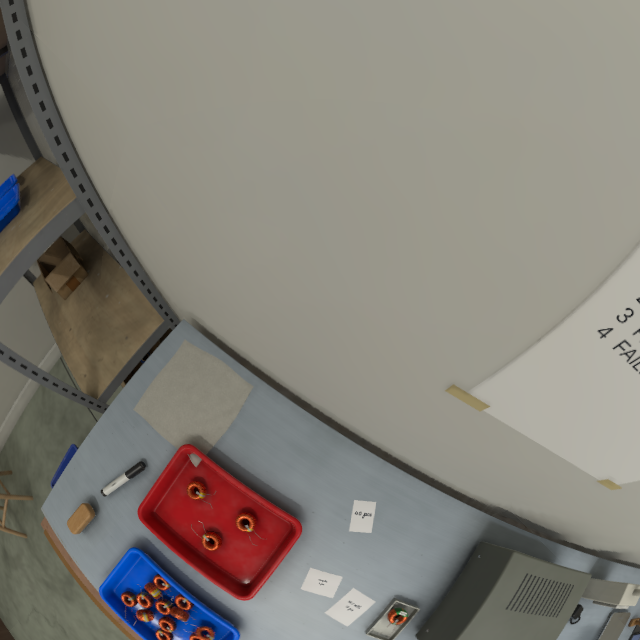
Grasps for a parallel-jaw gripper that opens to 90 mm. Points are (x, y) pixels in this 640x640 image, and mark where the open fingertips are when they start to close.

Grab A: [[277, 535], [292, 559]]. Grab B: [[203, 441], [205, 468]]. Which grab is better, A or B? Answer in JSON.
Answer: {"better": "B", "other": "off_balance"}

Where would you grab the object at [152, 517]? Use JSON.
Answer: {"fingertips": [[228, 489], [242, 467]]}

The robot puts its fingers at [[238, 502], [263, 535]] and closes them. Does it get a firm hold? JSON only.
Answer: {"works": true}

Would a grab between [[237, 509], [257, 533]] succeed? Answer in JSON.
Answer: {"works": true}

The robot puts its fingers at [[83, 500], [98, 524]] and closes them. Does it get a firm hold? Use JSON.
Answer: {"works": true}

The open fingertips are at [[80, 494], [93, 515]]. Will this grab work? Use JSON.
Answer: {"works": false, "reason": "finger_hits_object"}

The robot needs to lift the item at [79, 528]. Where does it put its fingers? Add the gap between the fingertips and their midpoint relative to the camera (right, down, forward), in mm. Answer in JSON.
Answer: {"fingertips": [[78, 502], [95, 534]], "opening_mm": 80, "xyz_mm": [-498, 423, 342]}

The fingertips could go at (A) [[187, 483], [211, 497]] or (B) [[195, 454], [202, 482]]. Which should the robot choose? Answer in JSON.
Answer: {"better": "A", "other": "finger_hits_object"}

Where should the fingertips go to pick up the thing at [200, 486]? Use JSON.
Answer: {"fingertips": [[196, 476], [202, 504]]}

